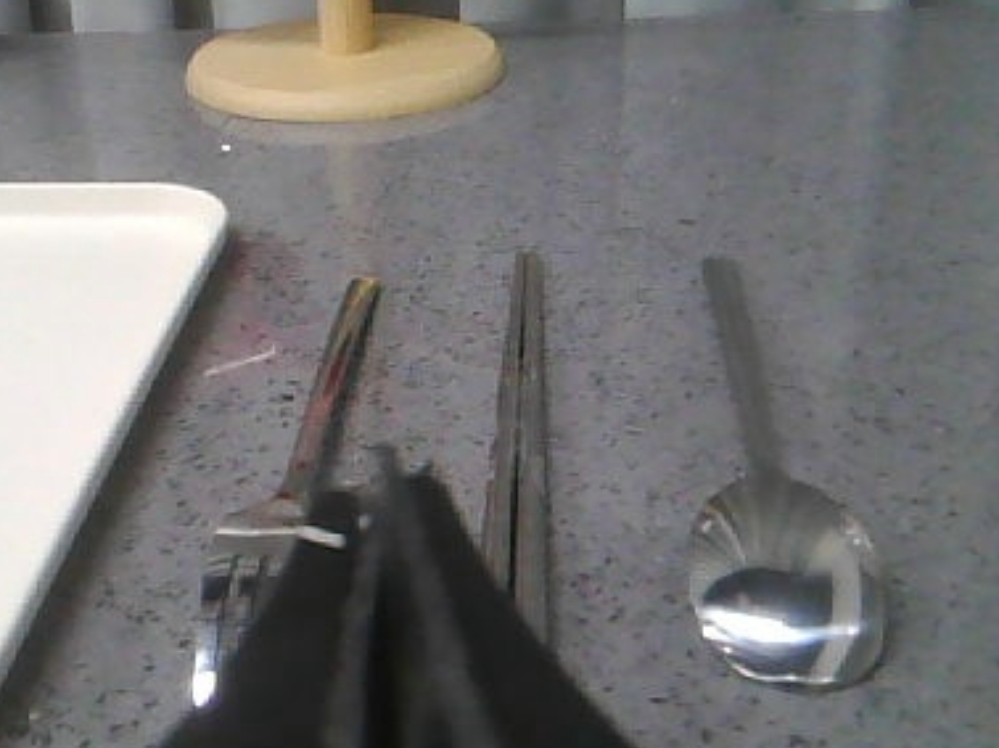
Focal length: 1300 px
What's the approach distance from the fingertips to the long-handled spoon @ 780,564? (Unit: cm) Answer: 12.0 cm
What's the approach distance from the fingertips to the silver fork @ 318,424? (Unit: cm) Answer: 18.7 cm
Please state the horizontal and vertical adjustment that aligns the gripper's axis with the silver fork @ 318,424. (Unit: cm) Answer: 1.5 cm left / 8.8 cm down
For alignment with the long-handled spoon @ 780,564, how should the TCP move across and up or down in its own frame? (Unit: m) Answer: 0.079 m right / 0.081 m down
